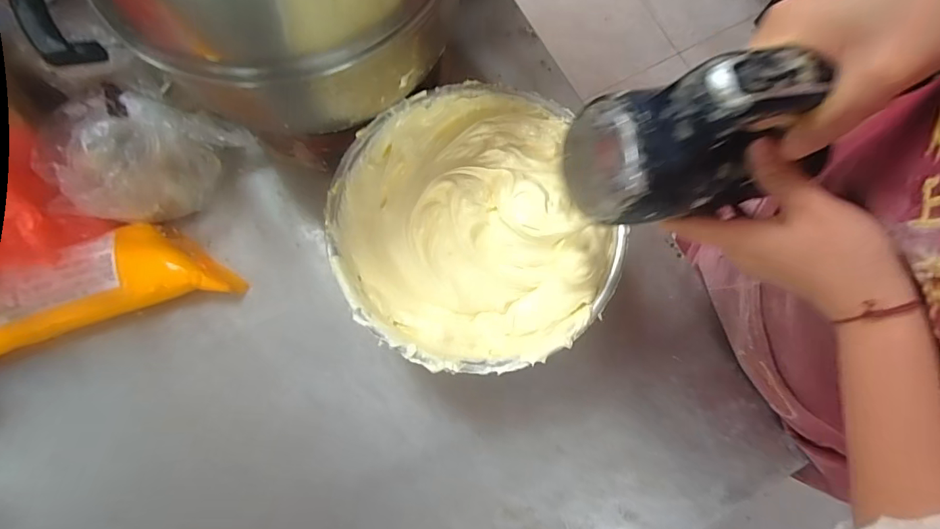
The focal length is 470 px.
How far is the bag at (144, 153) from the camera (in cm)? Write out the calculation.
Endpoints: (40, 129), (215, 190)
Actual span: about 19.2 cm
Span in the image = sqrt((215 - 40)^2 + (190 - 129)^2) = 185 px
Depth = focal length * actual span / span in the image = 470 * 19.2 / 185 = 48.8 cm
